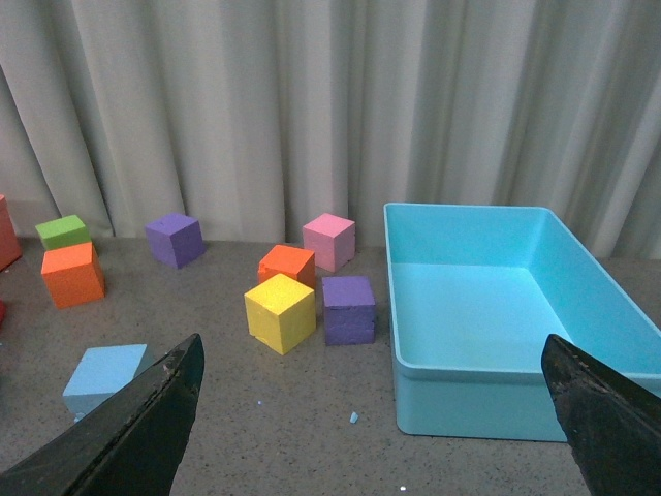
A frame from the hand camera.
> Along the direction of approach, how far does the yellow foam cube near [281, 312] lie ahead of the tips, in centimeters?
Estimated 27.8 cm.
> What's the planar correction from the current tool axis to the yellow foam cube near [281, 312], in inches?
Shift 2.5 in left and 8.3 in down.
